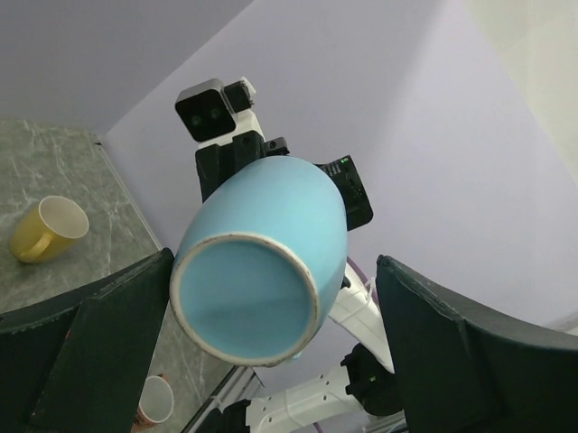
True or false: from the camera, it is false that the yellow cup at (45,244) is left of the glossy light blue mug at (259,268)?

false

If you number the objects in this photo along a horizontal line so that the yellow cup at (45,244) gets a smaller number than the glossy light blue mug at (259,268), do you start counting from the right or left?

left

